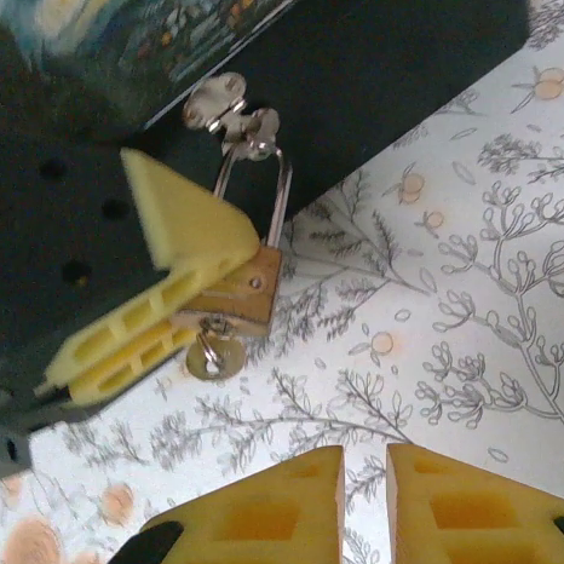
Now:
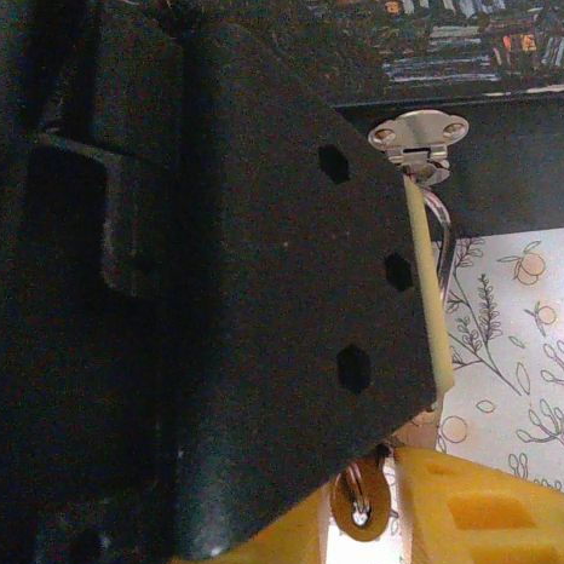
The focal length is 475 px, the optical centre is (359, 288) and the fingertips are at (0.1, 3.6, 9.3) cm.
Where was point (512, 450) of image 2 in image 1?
[433, 342]
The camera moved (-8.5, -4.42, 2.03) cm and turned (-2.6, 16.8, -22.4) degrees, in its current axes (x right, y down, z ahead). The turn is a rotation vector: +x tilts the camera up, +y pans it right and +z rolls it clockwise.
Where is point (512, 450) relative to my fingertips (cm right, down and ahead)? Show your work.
In image 1: (433, 342)
Lens distortion: small
With the camera's turn undone = (433, 342) rotated by (2.6, -16.8, 22.4) degrees = (274, 318)
Disparity in x = 274 − 512 = -238 px
Pixels from centre = 274 − 359 = -85 px
Depth = (focal length × move right − pixels from centre × move ahead) ÷ disparity = (475 × (-8.5) − (-85) × 2.03) ÷ (-238) = (-4037.5 − (-172.55)) ÷ (-238) = -3864.95 ÷ (-238) = 16.2 cm
Right of the camera = (x − centre x) × depth ÷ focal length = (512 − 359) × 16.2 ÷ 475 = 5.2 cm
Down from the camera = (y − centre y) × depth ÷ focal length = (450 − 288) × 16.2 ÷ 475 = 5.5 cm
Offset = (right, down, depth) − fingertips = (5.2, 5.5, 16.2) − (0.1, 3.6, 9.3) = (5.1, 1.9, 6.9) cm
Between the fingers? no
